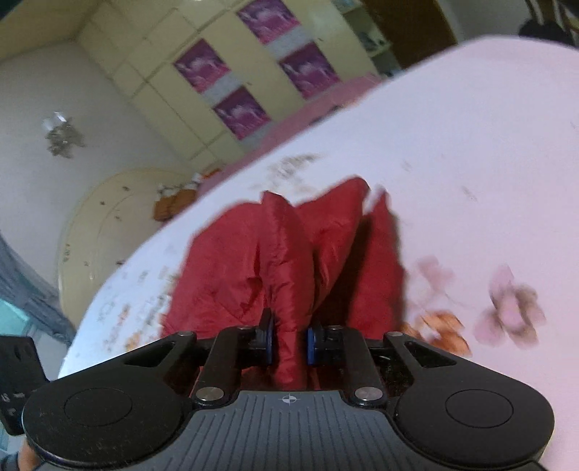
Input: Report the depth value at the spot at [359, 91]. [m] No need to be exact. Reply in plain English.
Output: About 1.4 meters from the camera.
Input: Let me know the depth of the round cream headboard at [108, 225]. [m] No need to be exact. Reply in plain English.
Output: I'd say 1.5 meters.
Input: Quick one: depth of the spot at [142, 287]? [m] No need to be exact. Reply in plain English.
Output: It's 0.6 meters away.
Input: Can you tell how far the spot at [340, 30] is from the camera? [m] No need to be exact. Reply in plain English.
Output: Approximately 1.7 meters.
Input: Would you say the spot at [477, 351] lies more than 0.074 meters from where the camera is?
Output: Yep.
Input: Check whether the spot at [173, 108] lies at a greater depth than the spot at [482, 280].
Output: Yep.
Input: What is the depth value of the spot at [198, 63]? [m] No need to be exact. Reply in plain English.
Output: Estimated at 1.9 meters.
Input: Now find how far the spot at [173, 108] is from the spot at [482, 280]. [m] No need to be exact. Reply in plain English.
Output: They're about 2.8 meters apart.
